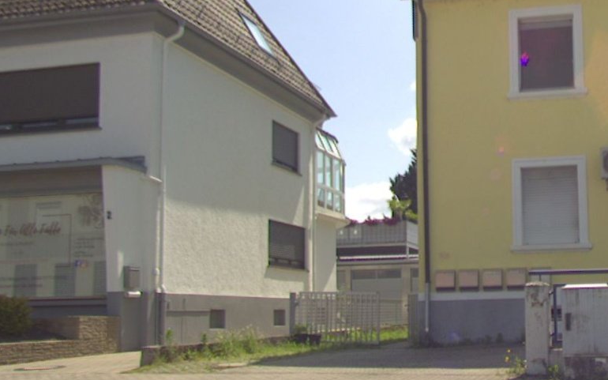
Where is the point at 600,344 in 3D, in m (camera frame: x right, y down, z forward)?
(3.51, 1.79, 8.86)

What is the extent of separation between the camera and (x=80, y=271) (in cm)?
1826

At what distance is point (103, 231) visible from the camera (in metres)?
18.0

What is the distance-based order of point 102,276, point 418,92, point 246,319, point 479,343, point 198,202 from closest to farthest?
1. point 479,343
2. point 418,92
3. point 102,276
4. point 198,202
5. point 246,319

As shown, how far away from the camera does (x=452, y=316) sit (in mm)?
15394

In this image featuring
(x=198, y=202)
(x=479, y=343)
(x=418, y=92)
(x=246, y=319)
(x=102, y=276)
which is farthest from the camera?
(x=246, y=319)

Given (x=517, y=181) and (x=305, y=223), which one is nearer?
(x=517, y=181)

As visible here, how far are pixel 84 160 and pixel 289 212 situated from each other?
7.26 metres

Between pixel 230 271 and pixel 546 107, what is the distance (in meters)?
9.84

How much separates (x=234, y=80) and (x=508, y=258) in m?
9.98

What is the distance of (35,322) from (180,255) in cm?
379

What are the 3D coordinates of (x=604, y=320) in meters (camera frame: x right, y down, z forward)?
(3.57, 1.50, 8.88)

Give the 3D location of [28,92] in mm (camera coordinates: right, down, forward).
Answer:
(-6275, -2163, 20384)

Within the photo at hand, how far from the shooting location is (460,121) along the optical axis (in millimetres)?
15941

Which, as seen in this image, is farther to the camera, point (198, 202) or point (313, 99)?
point (313, 99)

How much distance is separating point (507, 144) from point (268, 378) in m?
7.49

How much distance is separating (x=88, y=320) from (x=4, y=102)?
21.5 feet

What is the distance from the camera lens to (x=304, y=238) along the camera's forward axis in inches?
1030

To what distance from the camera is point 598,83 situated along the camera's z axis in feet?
49.3

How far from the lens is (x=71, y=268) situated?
18.3m

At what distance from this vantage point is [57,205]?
1881 centimetres

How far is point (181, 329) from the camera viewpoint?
19168 millimetres

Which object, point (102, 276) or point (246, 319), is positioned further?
point (246, 319)
